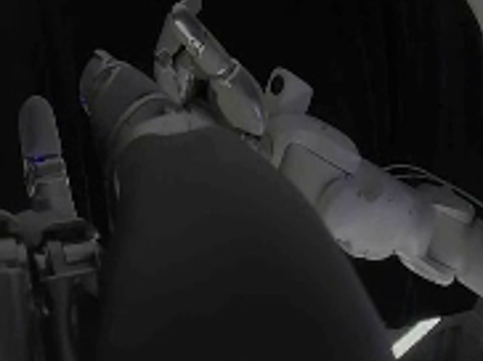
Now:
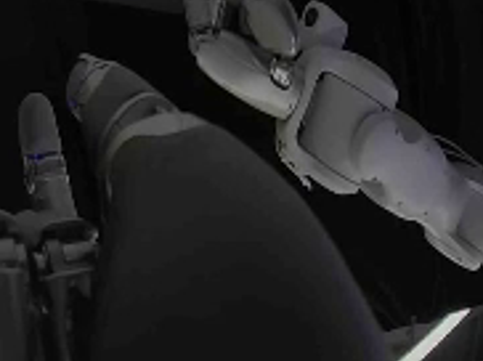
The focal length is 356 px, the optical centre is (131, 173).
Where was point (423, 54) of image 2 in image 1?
[404, 63]
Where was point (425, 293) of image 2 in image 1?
[396, 304]
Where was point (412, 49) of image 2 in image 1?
[394, 56]
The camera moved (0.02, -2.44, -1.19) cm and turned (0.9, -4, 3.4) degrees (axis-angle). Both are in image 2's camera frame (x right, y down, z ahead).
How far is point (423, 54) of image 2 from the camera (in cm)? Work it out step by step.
Match in image 1: (404, 63)
Lens distortion: too large to triangulate
Depth ≈ 99.0 cm
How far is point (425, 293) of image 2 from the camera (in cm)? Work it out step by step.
Match in image 1: (396, 304)
Lens distortion: too large to triangulate
Depth ≈ 107.8 cm
